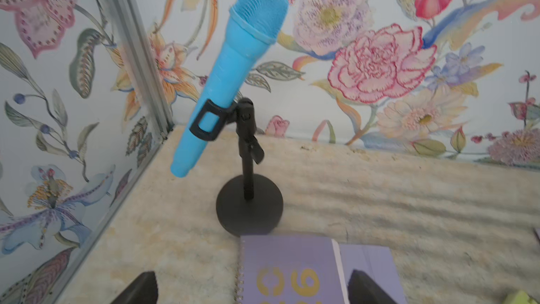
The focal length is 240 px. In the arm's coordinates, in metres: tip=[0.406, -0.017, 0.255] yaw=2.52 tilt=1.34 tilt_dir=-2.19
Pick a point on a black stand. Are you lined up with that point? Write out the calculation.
Black stand: at (249, 210)
Going straight down, the gripper lands: below the picture
Offset right in the picture: about -0.010 m
Offset up in the picture: about 0.191 m
Picture right, in the arm's axes = (cos(yaw), sin(yaw)) = (cos(2.52), sin(2.52)) = (-0.813, 0.582)
Picture up, in the arm's axes = (-sin(yaw), cos(yaw)) = (-0.582, -0.813)
Move = offset right * picture right + offset up * picture up = -0.010 * (-0.813, 0.582) + 0.191 * (-0.582, -0.813) = (-0.103, -0.161) m
Target = tip + move = (0.406, -0.017) + (-0.103, -0.161) = (0.303, -0.178) m
Distance to move = sqrt((-0.103)^2 + (-0.161)^2) = 0.191 m
Lined up (within 0.02 m)? 0.191 >= 0.02, so no
